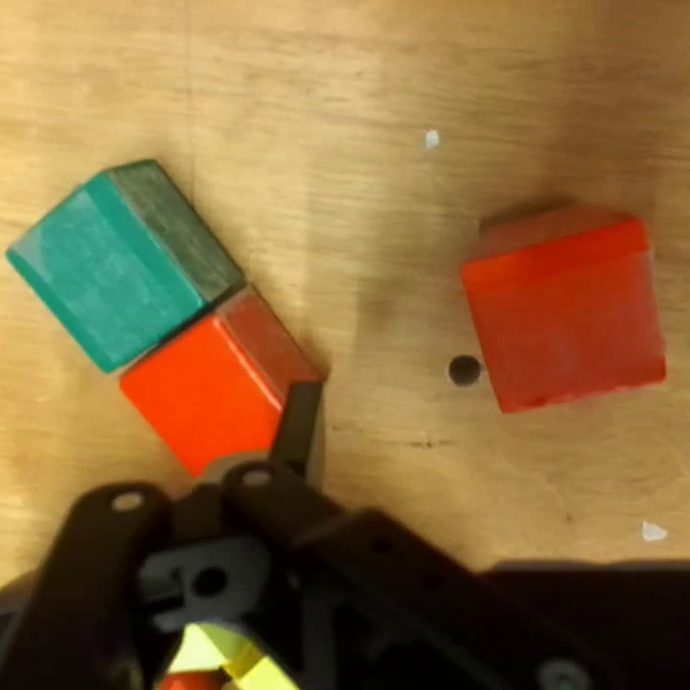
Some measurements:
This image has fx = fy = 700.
[request] Would taping a card over the right half of the image leave the red block at x=559, y=264 mostly uncovered?
(1) no
(2) yes
[reply] 1
[request] Setting something down next to the teal-green cube at x=120, y=260 but not between the teal-green cube at x=120, y=260 and the red block at x=559, y=264, which side of the teal-green cube at x=120, y=260 should it go, right or left?
(1) left
(2) right
[reply] 1
